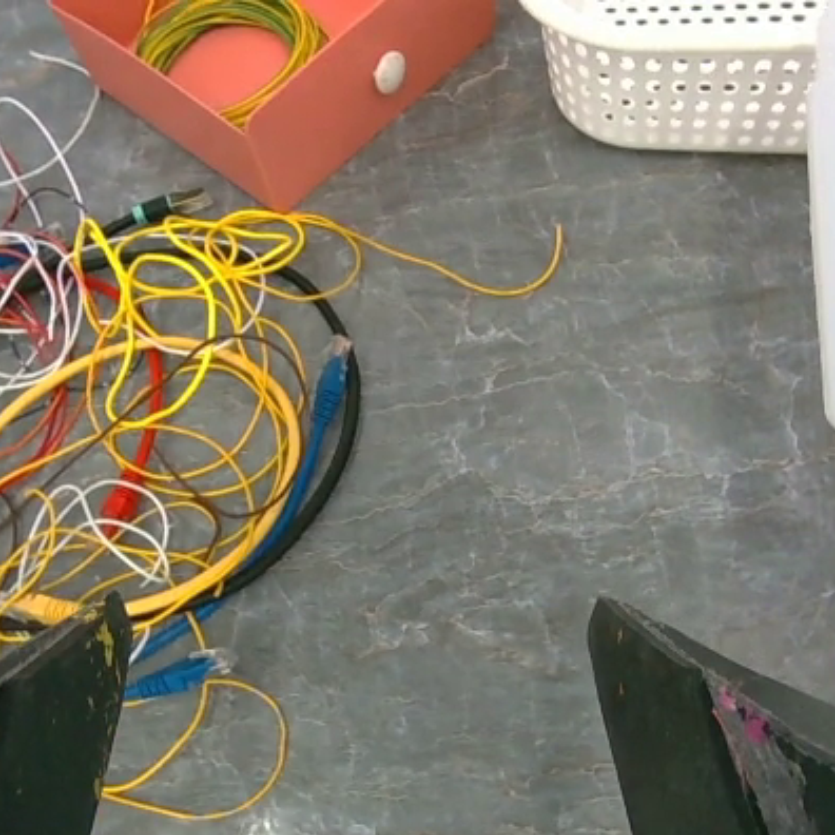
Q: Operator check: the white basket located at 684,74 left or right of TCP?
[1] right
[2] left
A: 1
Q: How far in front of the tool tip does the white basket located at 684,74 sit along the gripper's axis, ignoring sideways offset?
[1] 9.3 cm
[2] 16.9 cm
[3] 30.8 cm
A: 3
